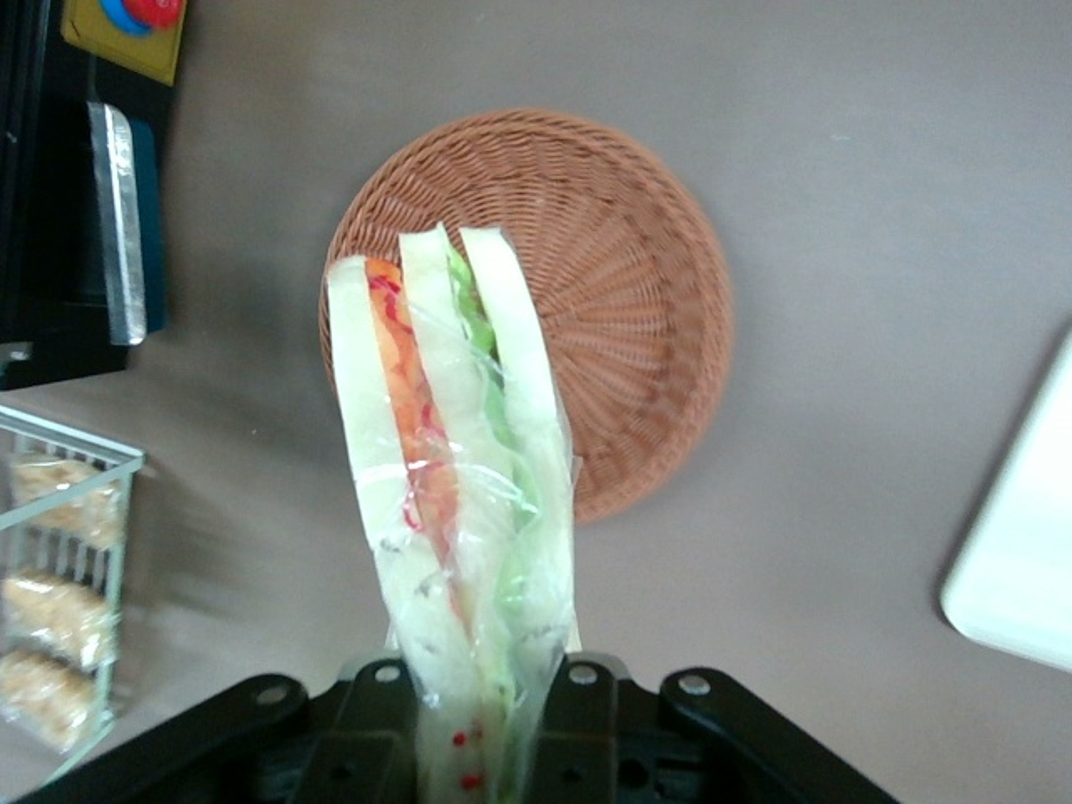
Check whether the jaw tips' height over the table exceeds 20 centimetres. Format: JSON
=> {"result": true}
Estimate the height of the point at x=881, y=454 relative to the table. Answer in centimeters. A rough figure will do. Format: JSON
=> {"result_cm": 0}
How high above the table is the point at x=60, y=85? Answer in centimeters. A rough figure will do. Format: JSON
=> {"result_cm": 10}
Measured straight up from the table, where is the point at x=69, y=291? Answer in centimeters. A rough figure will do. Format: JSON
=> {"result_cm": 8}
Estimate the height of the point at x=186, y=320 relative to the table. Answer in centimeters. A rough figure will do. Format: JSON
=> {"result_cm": 0}
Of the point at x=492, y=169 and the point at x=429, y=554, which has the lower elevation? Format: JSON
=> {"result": "point at x=492, y=169"}
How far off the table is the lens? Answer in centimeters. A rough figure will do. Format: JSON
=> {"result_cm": 50}
